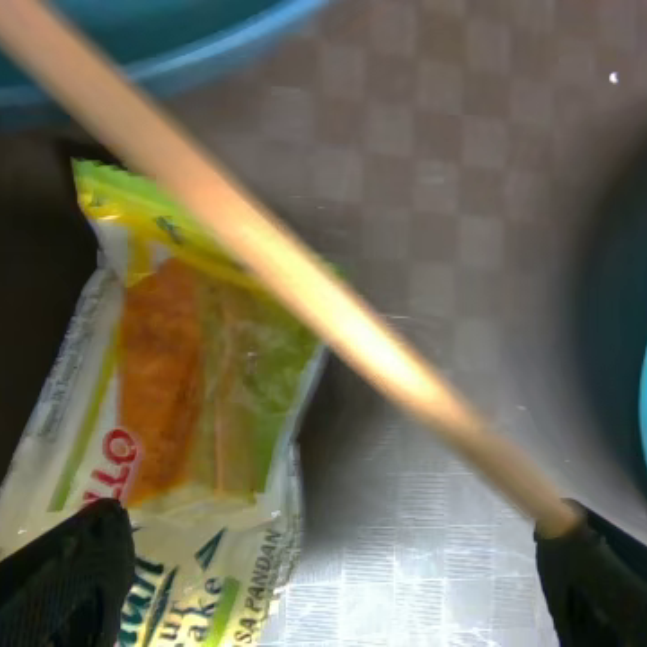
**Which way would a fan aimed from the wooden chopstick located at (277, 270) at the yellow-green snack wrapper located at (177, 405) push the air, left or right as seen by the camera?
(A) left
(B) right**
A

**Going straight to the wooden chopstick located at (277, 270) from the yellow-green snack wrapper located at (177, 405), does the wrist move toward the image's right or left side?
(A) left
(B) right**
B

**With y measured upward from the image's bottom edge, which of the wooden chopstick located at (277, 270) or the yellow-green snack wrapper located at (177, 405) comes first when sorting by y ascending?
(A) the yellow-green snack wrapper
(B) the wooden chopstick**
A

